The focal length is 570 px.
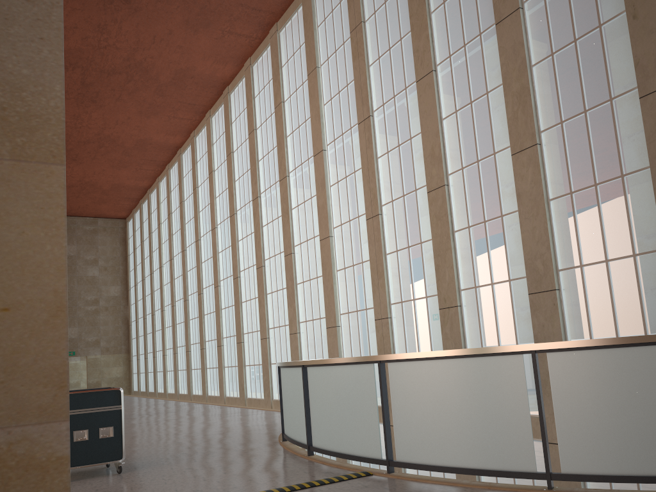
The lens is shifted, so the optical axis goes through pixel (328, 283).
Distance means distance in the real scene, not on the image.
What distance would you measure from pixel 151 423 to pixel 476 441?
1482 cm

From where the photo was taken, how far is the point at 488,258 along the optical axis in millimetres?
14984

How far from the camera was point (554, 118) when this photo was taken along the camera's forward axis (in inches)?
521

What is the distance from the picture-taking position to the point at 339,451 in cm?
945

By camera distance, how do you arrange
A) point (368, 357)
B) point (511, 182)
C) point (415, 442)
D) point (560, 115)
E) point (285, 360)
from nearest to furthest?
point (415, 442), point (368, 357), point (560, 115), point (511, 182), point (285, 360)

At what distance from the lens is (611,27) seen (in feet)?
39.4

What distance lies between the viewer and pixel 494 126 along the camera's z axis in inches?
584

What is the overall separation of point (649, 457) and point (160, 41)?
89.8ft

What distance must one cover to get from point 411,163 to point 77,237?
4636cm

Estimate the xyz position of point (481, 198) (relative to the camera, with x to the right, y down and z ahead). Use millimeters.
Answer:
(4115, -2277, 15203)

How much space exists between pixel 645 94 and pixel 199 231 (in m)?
29.3

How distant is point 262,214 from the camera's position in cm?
2796

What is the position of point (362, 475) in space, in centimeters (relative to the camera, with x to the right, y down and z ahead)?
(52, 286, 841)

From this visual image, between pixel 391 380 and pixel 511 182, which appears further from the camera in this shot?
pixel 511 182

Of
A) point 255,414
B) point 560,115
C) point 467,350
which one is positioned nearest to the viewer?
point 467,350

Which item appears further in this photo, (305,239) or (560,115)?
(305,239)

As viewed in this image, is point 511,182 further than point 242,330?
No

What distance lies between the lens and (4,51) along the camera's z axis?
15.0 feet

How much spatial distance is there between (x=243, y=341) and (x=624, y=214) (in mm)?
21665

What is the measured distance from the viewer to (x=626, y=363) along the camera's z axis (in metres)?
6.54

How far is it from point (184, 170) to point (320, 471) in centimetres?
3411

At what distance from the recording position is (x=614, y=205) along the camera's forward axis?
11.9 meters

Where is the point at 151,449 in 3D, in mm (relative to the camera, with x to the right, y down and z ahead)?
(-4088, 3850, 13131)
